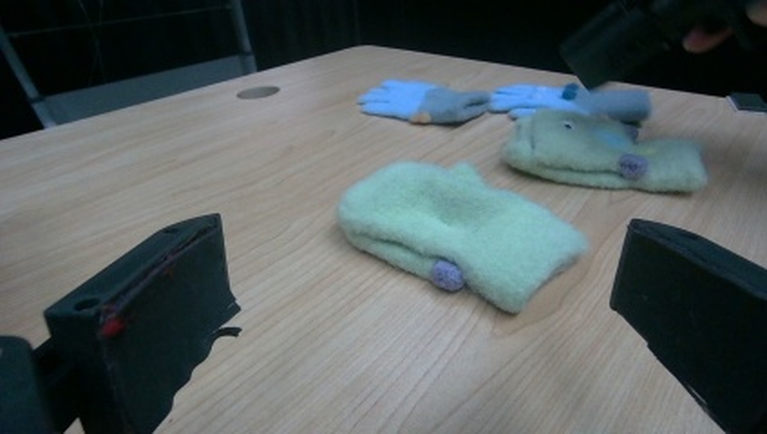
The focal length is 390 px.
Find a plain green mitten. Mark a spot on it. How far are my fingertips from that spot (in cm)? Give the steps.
Where the fingertips would meet: pixel (416, 243), depth: about 11.4 cm
Plain green mitten: pixel (462, 232), depth: about 18.7 cm
Forward = object depth - fingertip depth = 18.7 - 11.4 = 7.3 cm
Right of the fingertips: about 2.8 cm
Down from the fingertips: about 0.0 cm
Distance = sqrt(forward^2 + right^2 + down^2) = sqrt(7.3^2 + 2.8^2 + 0.0^2) = 7.8 cm
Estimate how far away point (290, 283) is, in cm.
19.0
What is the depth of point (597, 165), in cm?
24.1
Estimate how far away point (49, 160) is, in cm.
33.3
